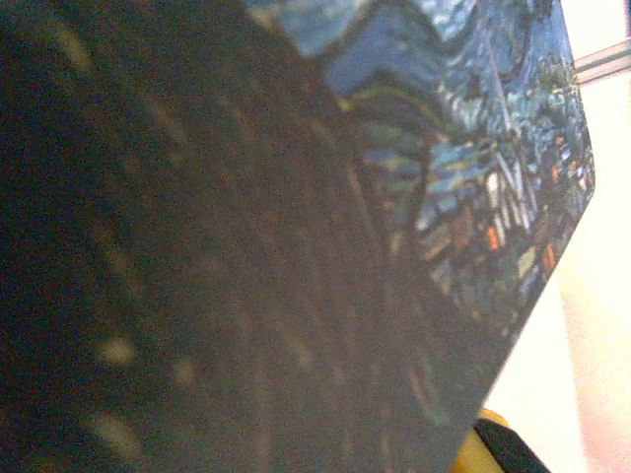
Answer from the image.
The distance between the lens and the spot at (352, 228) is 1.5 inches.
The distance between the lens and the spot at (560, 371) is 17.5 inches.
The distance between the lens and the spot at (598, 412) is 20.5 inches.
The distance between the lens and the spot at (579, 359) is 21.3 inches.
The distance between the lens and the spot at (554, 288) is 19.7 inches.
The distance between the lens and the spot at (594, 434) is 20.6 inches.
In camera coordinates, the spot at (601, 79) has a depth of 22.0 inches.
